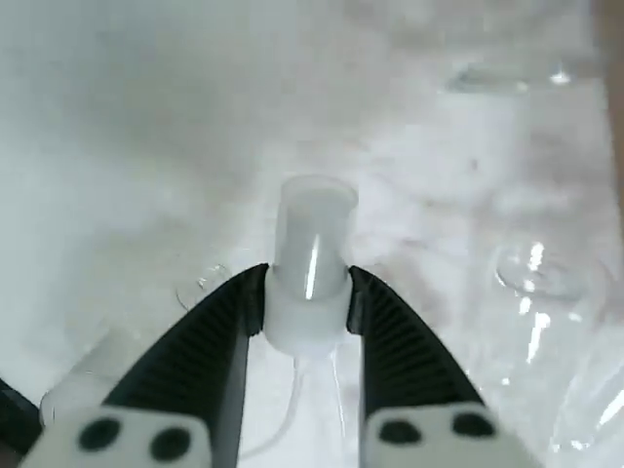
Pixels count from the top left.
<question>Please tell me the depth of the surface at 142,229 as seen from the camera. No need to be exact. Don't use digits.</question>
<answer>Seventeen centimetres.</answer>
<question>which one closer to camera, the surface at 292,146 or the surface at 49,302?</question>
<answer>The surface at 292,146.</answer>
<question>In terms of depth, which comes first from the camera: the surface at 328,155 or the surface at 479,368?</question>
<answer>The surface at 328,155.</answer>
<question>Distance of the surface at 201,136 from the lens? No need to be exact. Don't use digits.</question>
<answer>Fifteen centimetres.</answer>
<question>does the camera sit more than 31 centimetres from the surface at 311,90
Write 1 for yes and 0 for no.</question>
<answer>0</answer>
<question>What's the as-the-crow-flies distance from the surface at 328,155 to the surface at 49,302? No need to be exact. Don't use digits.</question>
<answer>Fourteen centimetres.</answer>
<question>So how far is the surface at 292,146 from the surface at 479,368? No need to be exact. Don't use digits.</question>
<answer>Twelve centimetres.</answer>
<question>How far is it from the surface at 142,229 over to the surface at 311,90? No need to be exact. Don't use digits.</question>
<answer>Eight centimetres.</answer>
